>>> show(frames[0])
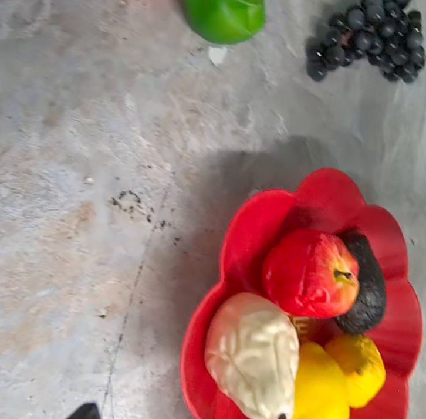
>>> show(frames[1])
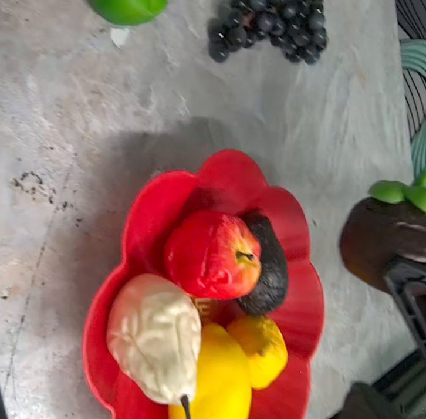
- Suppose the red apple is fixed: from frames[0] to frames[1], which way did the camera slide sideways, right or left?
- right
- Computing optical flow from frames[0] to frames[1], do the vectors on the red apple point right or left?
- left
